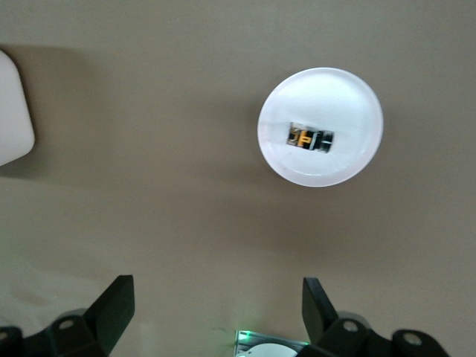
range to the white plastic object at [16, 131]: 0.510 m.
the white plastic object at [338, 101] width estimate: 0.187 m.
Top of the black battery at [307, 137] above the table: 0.037 m.
